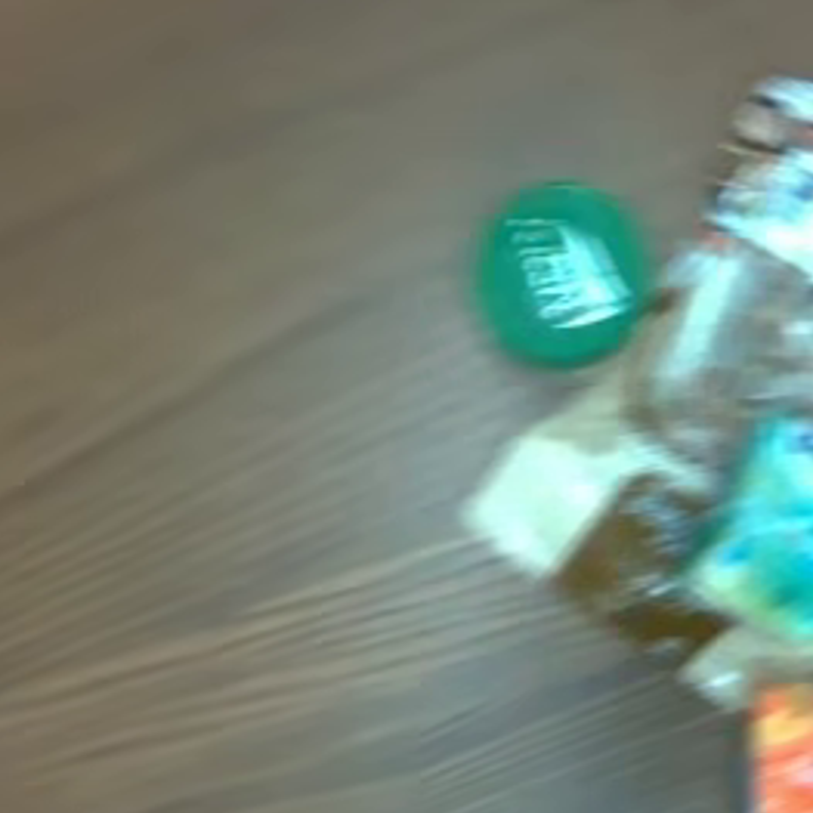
1. Can you tell whether the green cap at [561, 267] is broader than 1 inch? (yes/no)
Yes.
2. The green cap at [561, 267] is how far from the camera? No need to be exact.
~14 inches.
